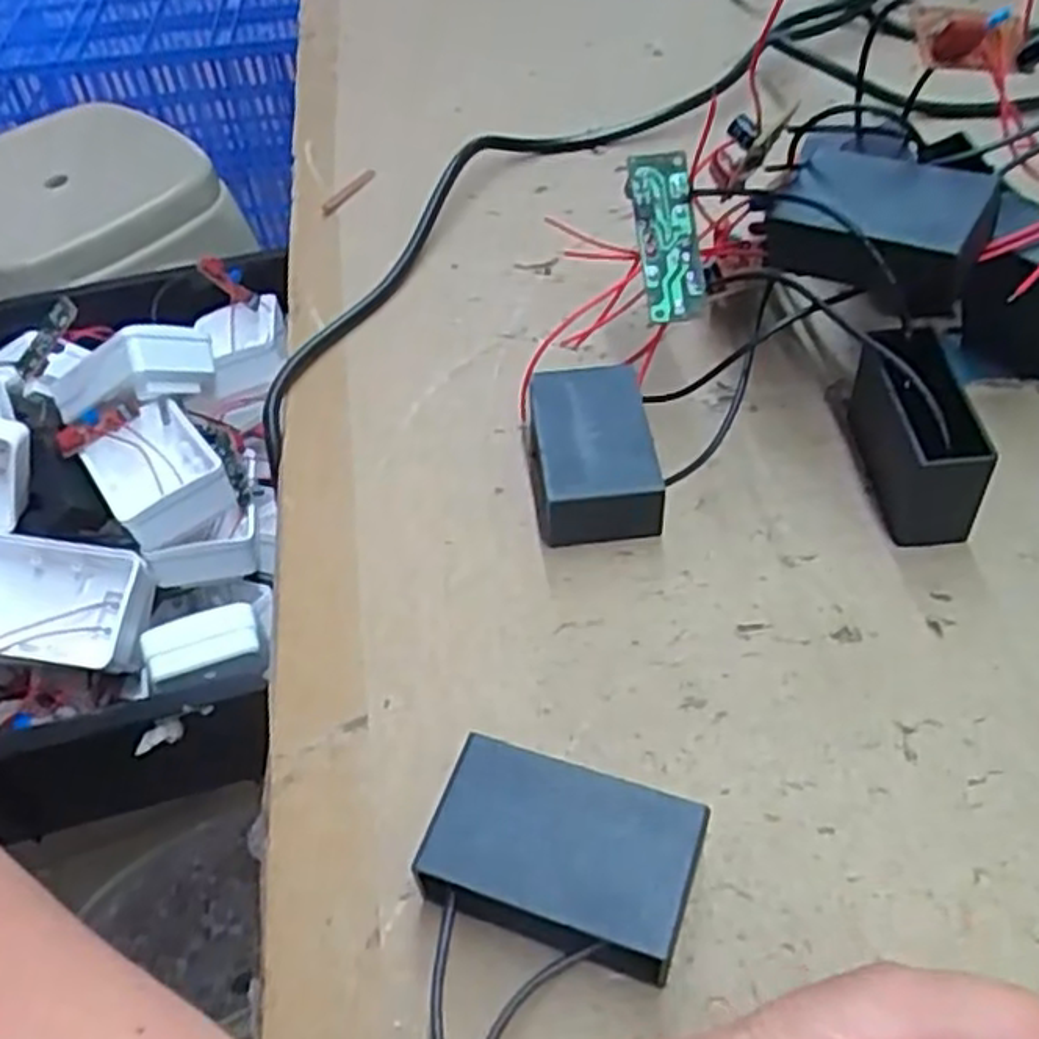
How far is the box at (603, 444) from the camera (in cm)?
24.8
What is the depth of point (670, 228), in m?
0.254
